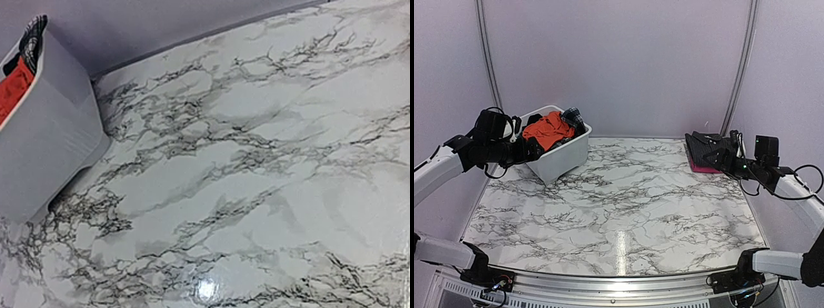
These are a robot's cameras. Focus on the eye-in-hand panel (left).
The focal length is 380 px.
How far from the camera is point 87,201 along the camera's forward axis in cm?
56.2

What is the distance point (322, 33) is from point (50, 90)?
369 millimetres

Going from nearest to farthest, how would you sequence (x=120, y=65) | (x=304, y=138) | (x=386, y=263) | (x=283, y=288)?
1. (x=386, y=263)
2. (x=283, y=288)
3. (x=304, y=138)
4. (x=120, y=65)

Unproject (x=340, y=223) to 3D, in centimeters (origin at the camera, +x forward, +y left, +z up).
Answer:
(31.0, -11.6, -5.9)

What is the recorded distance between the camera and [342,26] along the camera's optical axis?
42.8 cm

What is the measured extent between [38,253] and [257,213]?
402 mm

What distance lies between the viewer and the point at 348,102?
370 millimetres

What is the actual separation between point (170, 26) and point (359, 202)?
46.4cm

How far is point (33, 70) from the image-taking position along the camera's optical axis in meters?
0.505

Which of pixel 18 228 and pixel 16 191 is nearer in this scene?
pixel 16 191

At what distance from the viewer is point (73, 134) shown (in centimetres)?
54.5

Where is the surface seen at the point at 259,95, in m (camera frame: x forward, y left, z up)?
(0.452, -0.065, 0.069)

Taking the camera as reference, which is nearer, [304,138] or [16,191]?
[304,138]

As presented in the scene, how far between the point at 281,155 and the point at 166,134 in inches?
7.48

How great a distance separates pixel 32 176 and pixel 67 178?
5.9cm

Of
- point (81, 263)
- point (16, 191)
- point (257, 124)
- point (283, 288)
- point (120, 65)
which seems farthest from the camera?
point (120, 65)

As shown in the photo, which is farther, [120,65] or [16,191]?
[120,65]

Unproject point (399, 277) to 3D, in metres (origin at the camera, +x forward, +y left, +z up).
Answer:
(0.256, -0.149, -0.092)

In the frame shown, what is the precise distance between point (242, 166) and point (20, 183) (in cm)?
35.6

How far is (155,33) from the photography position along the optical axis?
66.8 centimetres

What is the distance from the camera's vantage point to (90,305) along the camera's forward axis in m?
0.443

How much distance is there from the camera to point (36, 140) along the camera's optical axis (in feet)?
1.698

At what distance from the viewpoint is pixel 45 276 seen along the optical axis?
0.532m
